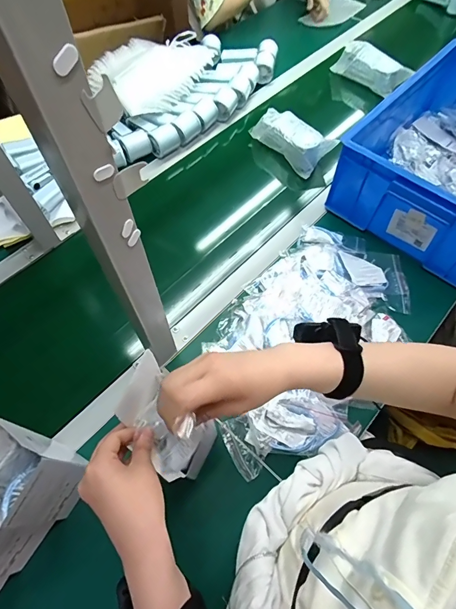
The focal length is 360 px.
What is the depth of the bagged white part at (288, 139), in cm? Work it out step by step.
Opposite edges: (264, 113), (320, 159)
True size ≈ 16.6 cm
Size in pixels = sqrt((320 - 264)^2 + (159 - 113)^2) = 72 px
Depth = focal length * true size / size in pixels = 360 * 16.6 / 72 = 83.0 cm
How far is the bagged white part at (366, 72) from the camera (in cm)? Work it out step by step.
Opposite edges: (345, 46), (402, 83)
True size ≈ 18.1 cm
Size in pixels = sqrt((402 - 345)^2 + (83 - 46)^2) = 68 px
Depth = focal length * true size / size in pixels = 360 * 18.1 / 68 = 95.8 cm
